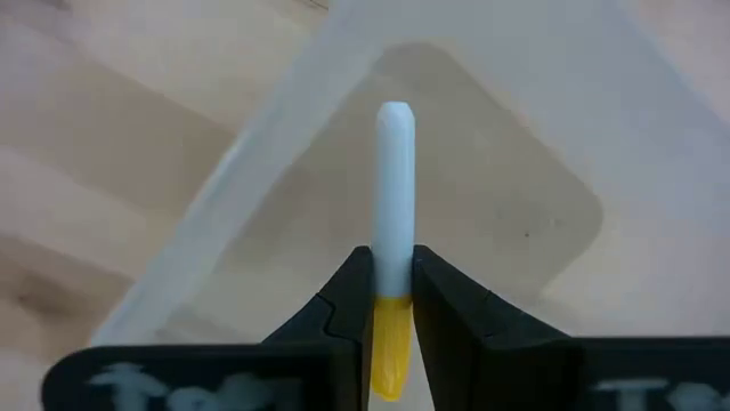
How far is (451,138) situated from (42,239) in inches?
6.37

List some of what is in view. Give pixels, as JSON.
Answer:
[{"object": "clear bin", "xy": [501, 217]}]

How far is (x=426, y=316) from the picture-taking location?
0.088 m

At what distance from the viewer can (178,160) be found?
0.446ft

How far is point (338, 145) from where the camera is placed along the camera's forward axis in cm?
13.5

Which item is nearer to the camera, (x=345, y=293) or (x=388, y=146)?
(x=345, y=293)

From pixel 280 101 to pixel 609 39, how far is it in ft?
0.379

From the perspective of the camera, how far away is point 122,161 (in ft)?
0.446

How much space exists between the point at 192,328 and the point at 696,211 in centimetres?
20.6

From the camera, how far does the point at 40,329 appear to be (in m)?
0.154

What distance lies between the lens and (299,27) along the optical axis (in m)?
0.125

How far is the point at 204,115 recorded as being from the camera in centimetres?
13.2

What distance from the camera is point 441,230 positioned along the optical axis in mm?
141

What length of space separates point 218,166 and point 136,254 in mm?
50

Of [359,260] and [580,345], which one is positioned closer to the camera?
[580,345]

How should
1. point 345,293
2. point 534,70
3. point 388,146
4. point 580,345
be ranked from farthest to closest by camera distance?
1. point 534,70
2. point 388,146
3. point 345,293
4. point 580,345

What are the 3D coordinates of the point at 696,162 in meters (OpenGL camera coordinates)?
(0.124, 0.015, -0.136)

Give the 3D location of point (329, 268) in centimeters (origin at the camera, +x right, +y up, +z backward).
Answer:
(-1.3, -2.6, -14.7)
